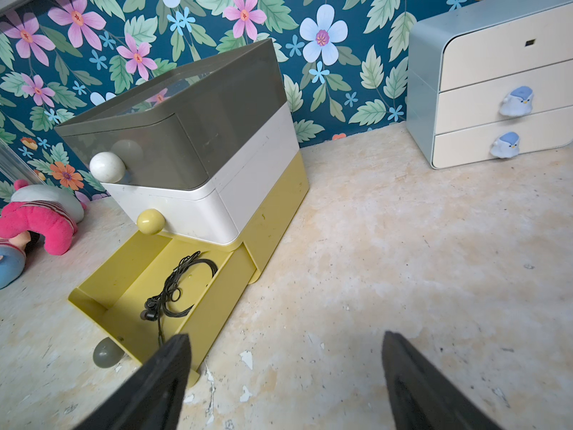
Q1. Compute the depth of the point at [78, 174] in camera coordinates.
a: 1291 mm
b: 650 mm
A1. b: 650 mm

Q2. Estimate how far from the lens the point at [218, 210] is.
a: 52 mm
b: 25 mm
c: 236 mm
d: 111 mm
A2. c: 236 mm

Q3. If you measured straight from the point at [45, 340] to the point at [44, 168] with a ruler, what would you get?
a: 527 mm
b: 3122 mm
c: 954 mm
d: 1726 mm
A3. a: 527 mm

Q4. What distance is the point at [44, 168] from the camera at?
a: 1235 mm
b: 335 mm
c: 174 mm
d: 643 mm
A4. d: 643 mm

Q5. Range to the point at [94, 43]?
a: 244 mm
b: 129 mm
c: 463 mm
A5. c: 463 mm

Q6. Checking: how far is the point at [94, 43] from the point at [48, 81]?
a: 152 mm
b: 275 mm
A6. a: 152 mm

